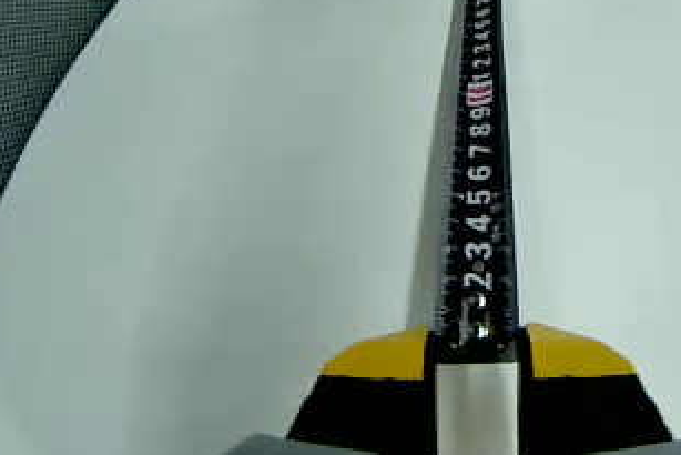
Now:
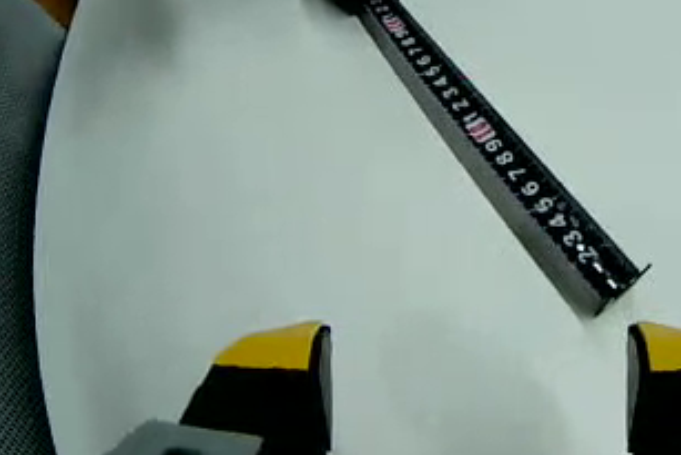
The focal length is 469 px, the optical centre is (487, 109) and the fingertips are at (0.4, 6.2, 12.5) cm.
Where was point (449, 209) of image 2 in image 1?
[404, 163]
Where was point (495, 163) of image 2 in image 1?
[466, 130]
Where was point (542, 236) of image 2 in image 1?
[443, 227]
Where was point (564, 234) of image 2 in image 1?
[473, 239]
